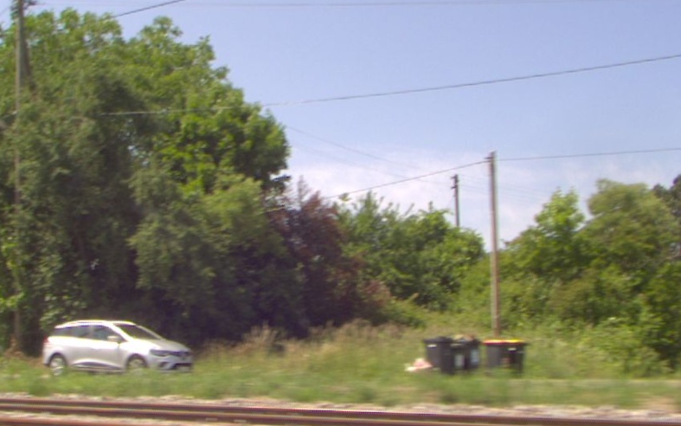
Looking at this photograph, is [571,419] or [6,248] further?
[6,248]

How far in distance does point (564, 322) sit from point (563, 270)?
466cm

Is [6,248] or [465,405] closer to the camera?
[465,405]

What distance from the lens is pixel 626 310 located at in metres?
32.9

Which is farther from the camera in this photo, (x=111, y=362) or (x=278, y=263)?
(x=278, y=263)

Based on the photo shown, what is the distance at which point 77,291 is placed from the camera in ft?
80.7

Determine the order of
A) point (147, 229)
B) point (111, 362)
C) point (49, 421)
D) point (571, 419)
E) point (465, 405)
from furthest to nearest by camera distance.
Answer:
point (147, 229), point (111, 362), point (465, 405), point (571, 419), point (49, 421)

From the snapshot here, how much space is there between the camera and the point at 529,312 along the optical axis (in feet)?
112

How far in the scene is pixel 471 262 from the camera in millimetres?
42907

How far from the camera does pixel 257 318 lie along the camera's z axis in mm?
28195

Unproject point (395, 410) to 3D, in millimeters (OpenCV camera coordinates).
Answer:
(774, 2677, 11947)

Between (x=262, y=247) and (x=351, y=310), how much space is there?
17.8 feet

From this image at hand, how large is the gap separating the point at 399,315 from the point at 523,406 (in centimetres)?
1999

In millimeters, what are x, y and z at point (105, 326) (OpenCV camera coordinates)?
(-6066, 2763, 21275)

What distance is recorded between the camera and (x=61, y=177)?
80.9ft

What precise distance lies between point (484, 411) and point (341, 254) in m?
20.1

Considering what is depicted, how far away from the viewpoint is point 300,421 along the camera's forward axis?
396 inches

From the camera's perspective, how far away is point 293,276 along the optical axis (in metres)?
28.1

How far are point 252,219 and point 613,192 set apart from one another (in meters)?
16.4

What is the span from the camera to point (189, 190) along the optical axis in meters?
28.6

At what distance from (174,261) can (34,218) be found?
17.2ft

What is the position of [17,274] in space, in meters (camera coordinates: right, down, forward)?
(-9.94, 1.73, 25.24)

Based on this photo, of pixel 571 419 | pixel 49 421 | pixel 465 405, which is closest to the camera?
pixel 49 421
